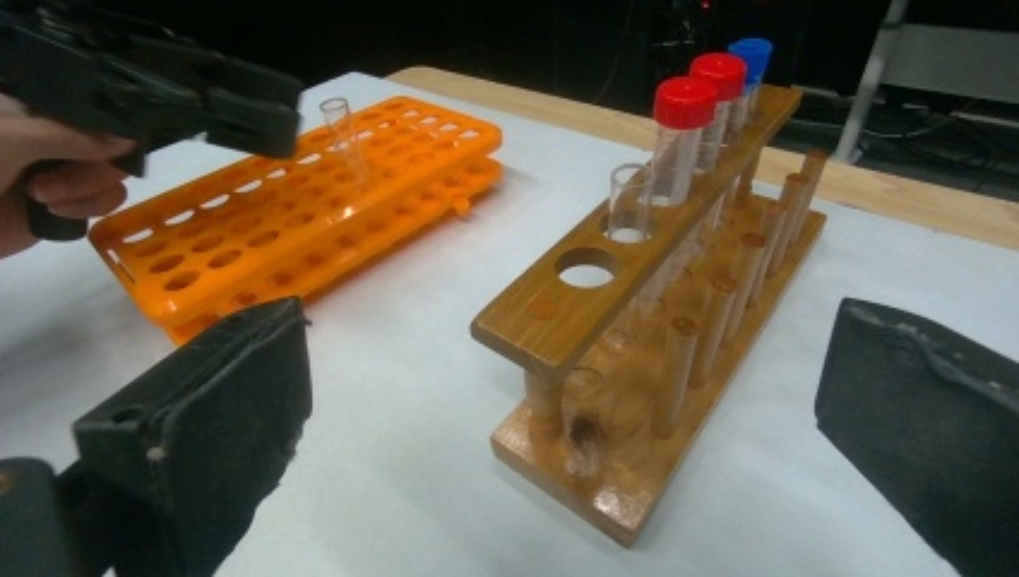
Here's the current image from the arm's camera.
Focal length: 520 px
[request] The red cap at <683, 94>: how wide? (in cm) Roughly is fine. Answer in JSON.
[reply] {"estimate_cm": 2}
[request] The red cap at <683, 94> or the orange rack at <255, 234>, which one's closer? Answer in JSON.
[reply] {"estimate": "red cap"}
